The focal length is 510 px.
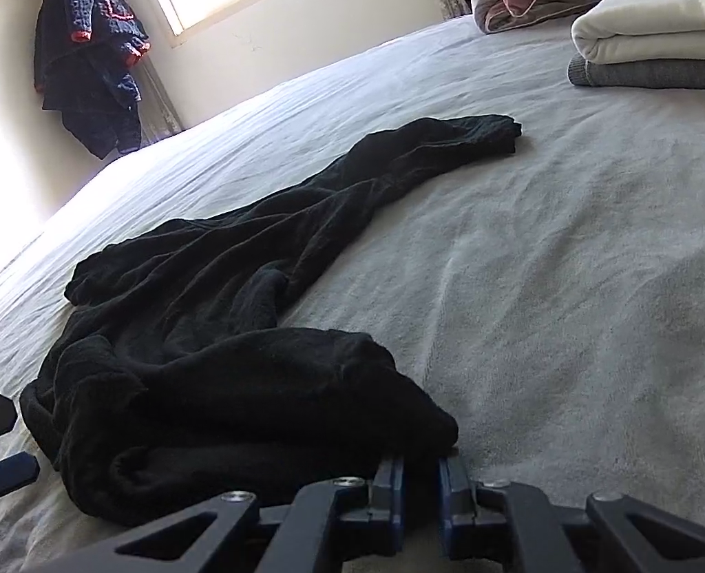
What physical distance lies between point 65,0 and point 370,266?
110.60 inches

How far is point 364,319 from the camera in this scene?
24.2 centimetres

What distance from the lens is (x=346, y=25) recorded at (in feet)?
7.938

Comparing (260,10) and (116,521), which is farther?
(260,10)

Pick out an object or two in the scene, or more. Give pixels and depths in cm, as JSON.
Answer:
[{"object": "crumpled black garment", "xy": [224, 353], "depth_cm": 17.7}, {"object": "grey bed", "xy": [656, 306], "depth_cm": 16.4}]

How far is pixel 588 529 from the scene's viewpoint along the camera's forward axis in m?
0.072

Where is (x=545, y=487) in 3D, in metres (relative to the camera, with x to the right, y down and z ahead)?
(0.054, 0.057, 0.130)

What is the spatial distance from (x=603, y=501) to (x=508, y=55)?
2.315 feet

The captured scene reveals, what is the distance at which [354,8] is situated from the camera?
93.42 inches

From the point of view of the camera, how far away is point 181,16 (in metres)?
2.556

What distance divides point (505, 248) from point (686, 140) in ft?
0.502

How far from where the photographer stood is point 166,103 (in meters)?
2.700

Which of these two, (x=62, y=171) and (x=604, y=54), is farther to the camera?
(x=62, y=171)

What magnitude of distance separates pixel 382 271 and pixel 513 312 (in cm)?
9.0

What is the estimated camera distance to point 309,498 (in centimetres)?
8.9

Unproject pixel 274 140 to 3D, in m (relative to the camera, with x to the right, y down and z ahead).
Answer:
(-0.124, -0.227, 0.769)

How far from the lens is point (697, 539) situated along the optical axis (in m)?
0.058

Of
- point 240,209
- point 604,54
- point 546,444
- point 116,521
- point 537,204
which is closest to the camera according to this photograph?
point 546,444
